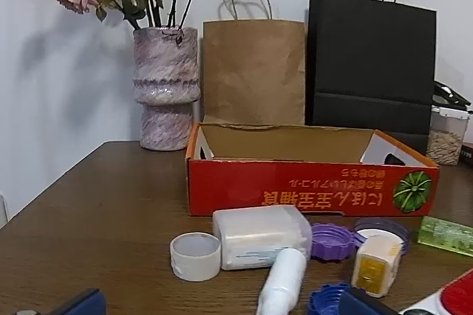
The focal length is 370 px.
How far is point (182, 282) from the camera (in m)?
0.312
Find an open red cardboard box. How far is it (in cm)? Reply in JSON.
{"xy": [311, 188], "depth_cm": 41.9}
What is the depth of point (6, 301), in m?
0.268
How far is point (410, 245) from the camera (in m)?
0.372
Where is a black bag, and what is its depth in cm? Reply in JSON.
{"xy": [370, 65], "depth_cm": 61.9}
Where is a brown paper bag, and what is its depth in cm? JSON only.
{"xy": [252, 70], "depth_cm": 67.7}
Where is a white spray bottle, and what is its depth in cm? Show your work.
Location: (279, 286)
Opposite edges: (261, 290), (295, 305)
Apparent size = √((295 - 261)² + (305 - 290)²) = 37 px
Real size ≈ 2.8 cm
Distance = focal length · real size / apparent size = 370 · 2.8 / 37 = 28.0 cm
